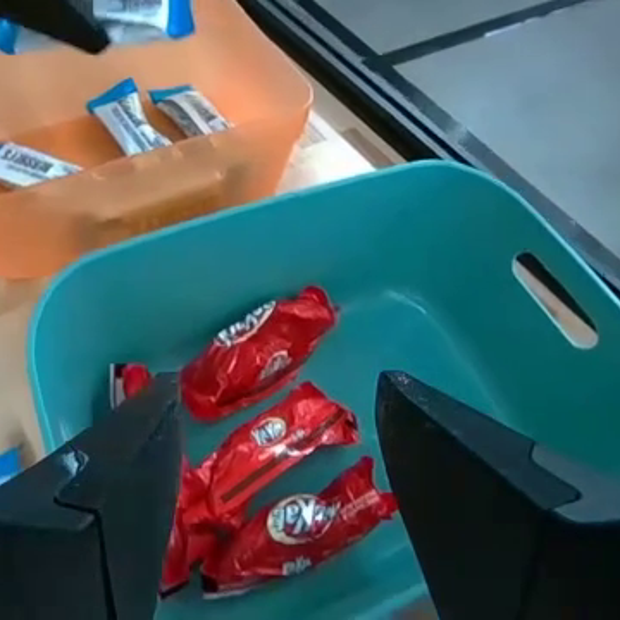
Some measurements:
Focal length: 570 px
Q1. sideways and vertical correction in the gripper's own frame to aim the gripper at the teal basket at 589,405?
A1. right: 0.124 meters; down: 0.056 meters

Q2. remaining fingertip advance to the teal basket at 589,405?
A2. 0.095 meters

